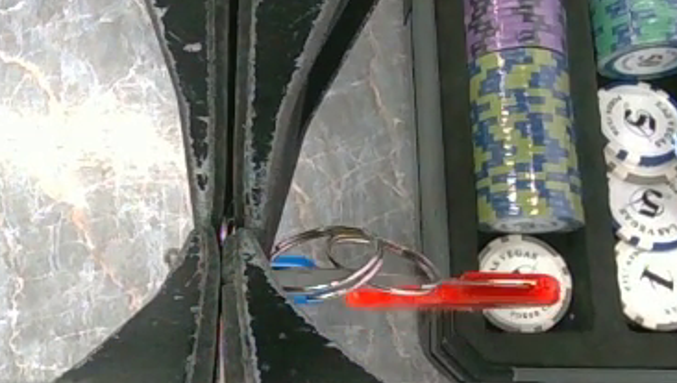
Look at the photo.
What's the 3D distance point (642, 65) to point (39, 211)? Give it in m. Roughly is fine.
Best guess: 0.27 m.

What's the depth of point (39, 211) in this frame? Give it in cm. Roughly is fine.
36 cm or so.

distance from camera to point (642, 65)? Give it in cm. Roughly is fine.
Estimated at 34 cm.

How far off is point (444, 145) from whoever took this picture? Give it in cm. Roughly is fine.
The depth is 33 cm.

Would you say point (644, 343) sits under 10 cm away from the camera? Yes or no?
no

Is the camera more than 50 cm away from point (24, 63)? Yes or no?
no

